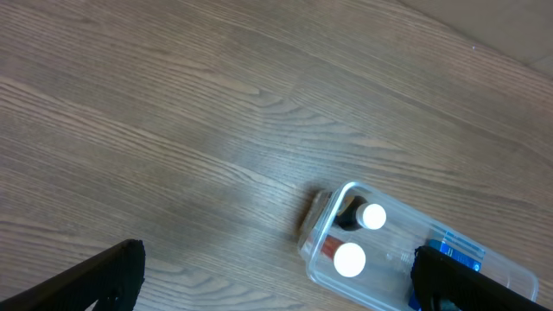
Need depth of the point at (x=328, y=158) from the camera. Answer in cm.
It's roughly 45 cm from the lens.

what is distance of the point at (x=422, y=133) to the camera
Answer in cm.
Roughly 48 cm.

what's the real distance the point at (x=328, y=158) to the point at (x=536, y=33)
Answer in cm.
Looks like 42 cm.

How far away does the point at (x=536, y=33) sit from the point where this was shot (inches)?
Around 19 in.

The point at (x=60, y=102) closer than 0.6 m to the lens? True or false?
True.

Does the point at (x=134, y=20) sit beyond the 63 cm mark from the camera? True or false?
False.

